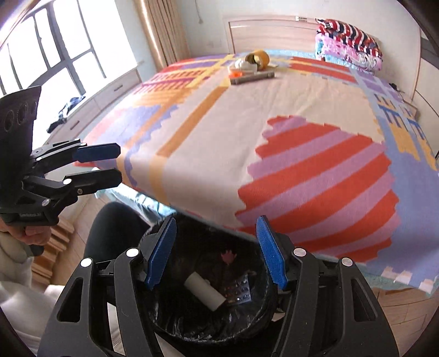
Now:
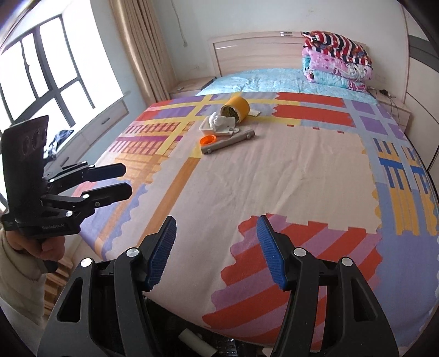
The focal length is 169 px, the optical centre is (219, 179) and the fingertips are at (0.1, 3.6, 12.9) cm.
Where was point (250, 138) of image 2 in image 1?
[271, 77]
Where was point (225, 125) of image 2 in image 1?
[249, 68]
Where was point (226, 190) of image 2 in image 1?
[254, 102]
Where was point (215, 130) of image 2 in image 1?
[241, 70]
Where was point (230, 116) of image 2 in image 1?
[253, 63]
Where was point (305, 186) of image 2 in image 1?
[318, 105]
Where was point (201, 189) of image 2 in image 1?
[232, 102]
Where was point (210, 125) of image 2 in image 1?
[236, 67]
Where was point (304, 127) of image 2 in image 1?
[315, 76]
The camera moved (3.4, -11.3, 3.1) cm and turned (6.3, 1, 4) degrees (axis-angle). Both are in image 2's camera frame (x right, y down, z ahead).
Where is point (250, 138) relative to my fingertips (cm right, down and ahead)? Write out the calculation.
Same point in image 1: (271, 77)
Lens distortion: too large to triangulate
Estimated depth ~ 28.8 cm
Right of the camera ~ 5.5 cm
Down from the camera ~ -7.3 cm
From the fingertips = (right, down, depth) - fingertips = (5.5, -7.3, 28.8) - (0.1, 3.6, 12.9) = (5.4, -10.9, 15.9) cm
Between the fingers? no
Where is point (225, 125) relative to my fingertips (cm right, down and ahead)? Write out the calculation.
Same point in image 1: (249, 68)
Lens distortion: too large to triangulate
Estimated depth ~ 31.5 cm
Right of the camera ~ 1.3 cm
Down from the camera ~ -10.5 cm
From the fingertips = (right, down, depth) - fingertips = (1.3, -10.5, 31.5) - (0.1, 3.6, 12.9) = (1.2, -14.1, 18.6) cm
Between the fingers? no
